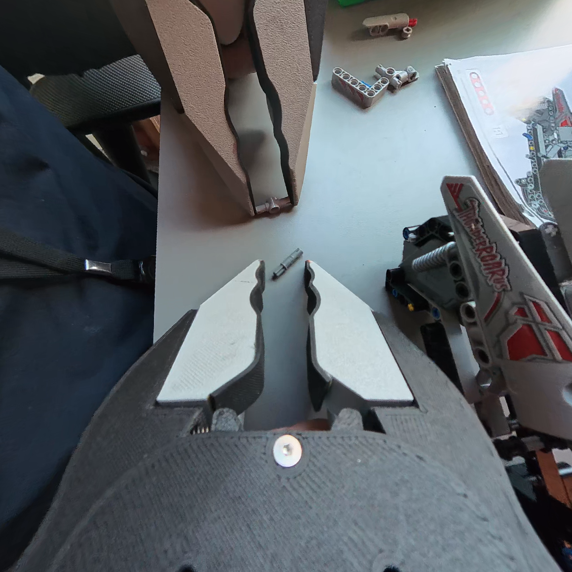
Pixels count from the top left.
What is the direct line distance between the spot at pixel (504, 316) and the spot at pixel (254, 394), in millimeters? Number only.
82
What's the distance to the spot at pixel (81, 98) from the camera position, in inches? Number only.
11.0
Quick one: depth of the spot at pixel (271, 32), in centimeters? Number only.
11.3
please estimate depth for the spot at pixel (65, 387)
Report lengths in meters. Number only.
0.137
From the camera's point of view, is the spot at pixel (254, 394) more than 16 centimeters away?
no
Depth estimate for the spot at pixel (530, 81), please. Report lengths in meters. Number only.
0.186
